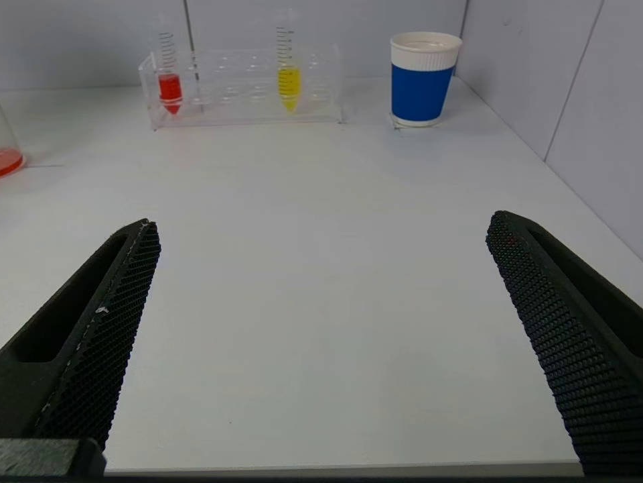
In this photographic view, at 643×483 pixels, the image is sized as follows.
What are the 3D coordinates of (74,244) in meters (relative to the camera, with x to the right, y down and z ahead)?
(-0.205, 0.002, 0.348)

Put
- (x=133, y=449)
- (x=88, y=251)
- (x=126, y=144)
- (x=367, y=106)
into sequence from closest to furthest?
(x=133, y=449) → (x=88, y=251) → (x=126, y=144) → (x=367, y=106)

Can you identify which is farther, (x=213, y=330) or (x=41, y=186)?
(x=41, y=186)

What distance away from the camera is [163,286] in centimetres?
31.0

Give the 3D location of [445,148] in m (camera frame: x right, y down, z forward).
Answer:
(0.134, -0.102, 0.490)

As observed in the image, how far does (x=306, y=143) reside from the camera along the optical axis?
1.636ft

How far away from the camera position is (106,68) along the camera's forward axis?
65.2cm

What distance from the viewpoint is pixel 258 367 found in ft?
0.840

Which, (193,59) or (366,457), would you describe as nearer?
(366,457)

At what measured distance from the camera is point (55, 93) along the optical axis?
645mm

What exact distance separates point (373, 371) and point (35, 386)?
20.9 centimetres

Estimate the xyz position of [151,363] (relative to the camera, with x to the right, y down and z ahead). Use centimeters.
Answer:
(-10.3, 7.4, 25.7)

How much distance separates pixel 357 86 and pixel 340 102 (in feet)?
0.346

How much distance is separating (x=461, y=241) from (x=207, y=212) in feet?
0.713

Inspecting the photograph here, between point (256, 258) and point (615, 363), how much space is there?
277 mm

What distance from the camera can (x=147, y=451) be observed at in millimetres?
214

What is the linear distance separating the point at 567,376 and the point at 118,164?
47.1 cm

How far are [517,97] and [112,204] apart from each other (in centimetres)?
45.4

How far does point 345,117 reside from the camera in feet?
1.833

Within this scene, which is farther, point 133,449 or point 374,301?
point 374,301

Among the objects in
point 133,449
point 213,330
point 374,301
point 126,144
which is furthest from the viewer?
point 126,144

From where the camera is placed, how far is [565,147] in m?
0.432

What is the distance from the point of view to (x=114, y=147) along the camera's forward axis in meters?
0.494
